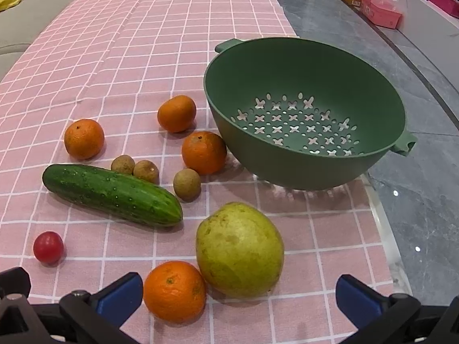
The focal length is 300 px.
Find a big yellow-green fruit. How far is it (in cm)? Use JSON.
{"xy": [239, 245], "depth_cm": 19.0}
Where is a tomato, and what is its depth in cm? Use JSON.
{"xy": [47, 245], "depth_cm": 22.2}
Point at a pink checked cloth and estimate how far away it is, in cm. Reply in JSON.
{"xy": [129, 46], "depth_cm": 45.1}
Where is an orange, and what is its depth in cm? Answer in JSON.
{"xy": [174, 294], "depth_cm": 19.3}
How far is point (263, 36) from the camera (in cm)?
48.2
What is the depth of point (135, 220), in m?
0.249
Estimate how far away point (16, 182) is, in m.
0.284
